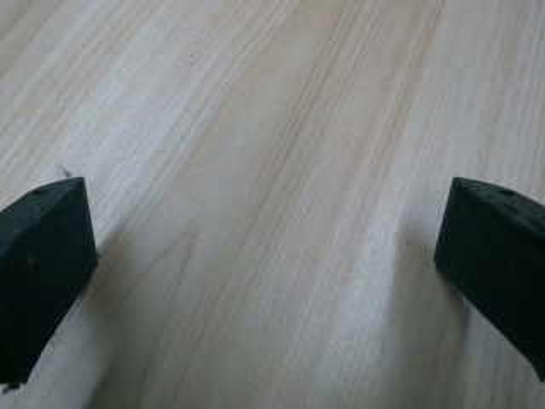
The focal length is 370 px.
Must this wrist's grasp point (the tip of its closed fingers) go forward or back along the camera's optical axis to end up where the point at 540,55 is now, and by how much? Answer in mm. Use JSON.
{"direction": "forward", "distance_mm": 22}

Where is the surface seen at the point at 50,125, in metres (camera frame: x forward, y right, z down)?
(0.106, -0.068, -0.024)

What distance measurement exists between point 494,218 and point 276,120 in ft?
0.214

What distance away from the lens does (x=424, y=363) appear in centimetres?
9.1

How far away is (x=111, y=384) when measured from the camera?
8.2cm

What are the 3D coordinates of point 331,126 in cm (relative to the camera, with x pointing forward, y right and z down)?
(11.5, 1.8, -2.4)

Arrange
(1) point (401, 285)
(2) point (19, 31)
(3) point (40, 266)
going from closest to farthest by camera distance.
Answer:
(3) point (40, 266) → (1) point (401, 285) → (2) point (19, 31)

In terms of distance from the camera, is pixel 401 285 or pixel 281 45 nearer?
pixel 401 285

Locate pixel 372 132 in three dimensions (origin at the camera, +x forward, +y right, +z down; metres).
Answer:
(0.116, 0.030, -0.022)

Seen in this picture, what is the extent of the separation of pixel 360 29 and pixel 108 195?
10.1 cm

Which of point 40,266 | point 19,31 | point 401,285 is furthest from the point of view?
point 19,31

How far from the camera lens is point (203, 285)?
93 mm

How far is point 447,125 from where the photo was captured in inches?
4.68

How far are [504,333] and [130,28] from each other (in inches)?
5.31

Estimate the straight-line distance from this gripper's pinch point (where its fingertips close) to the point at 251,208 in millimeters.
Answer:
11

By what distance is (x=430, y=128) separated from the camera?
11.8 cm

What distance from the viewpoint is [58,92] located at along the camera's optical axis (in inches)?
4.37

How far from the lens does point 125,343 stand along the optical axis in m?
0.086

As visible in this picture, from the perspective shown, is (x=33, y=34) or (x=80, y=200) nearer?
(x=80, y=200)

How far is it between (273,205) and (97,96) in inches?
2.58

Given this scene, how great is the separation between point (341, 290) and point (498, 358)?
0.040 meters

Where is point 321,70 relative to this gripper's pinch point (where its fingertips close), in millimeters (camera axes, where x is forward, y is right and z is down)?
(11, 16, -46)

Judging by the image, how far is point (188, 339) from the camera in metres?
0.088

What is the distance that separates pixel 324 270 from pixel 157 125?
6.5cm

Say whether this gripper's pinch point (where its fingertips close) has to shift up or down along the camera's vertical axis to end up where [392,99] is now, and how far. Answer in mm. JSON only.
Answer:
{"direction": "up", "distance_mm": 35}

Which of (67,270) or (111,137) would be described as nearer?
(67,270)

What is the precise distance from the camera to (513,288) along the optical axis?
67 mm
